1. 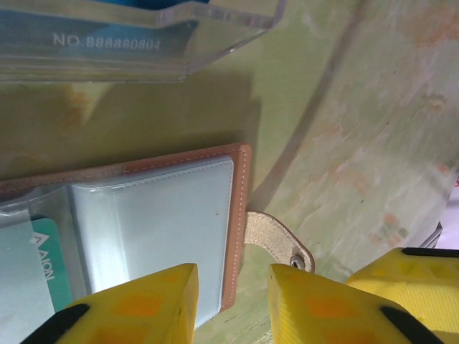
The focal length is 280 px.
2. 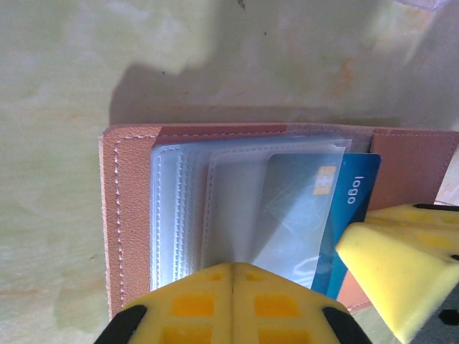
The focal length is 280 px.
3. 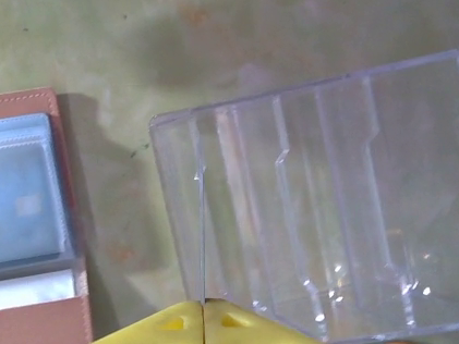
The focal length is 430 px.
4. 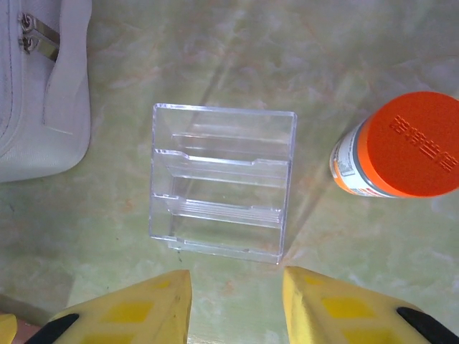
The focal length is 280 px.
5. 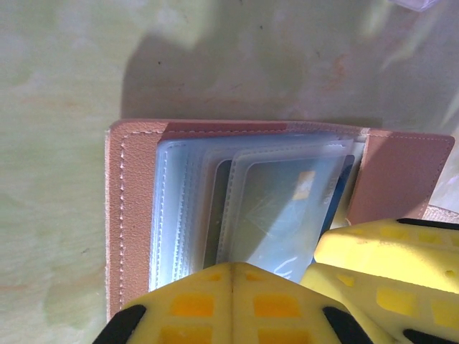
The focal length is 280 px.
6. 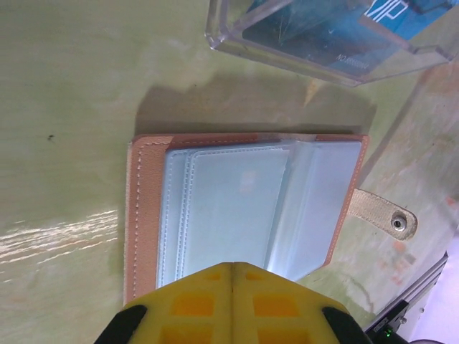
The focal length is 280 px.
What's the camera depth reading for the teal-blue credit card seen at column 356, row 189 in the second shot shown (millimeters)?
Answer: About 109 mm.
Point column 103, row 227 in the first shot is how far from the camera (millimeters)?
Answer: It's 94 mm away.
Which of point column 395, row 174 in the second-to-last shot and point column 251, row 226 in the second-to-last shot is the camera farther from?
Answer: Looks like point column 395, row 174 in the second-to-last shot.
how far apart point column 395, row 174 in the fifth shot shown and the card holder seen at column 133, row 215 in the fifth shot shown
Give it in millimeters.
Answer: It comes to 126 mm.
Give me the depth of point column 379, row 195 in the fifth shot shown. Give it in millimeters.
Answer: Looks like 140 mm.
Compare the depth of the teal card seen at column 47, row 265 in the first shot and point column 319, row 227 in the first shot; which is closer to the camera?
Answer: The teal card seen at column 47, row 265 in the first shot is closest.
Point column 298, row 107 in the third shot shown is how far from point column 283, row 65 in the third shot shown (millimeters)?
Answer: Best guess: 22 mm.
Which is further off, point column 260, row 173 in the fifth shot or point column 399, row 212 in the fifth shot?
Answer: Point column 399, row 212 in the fifth shot is the farther one.
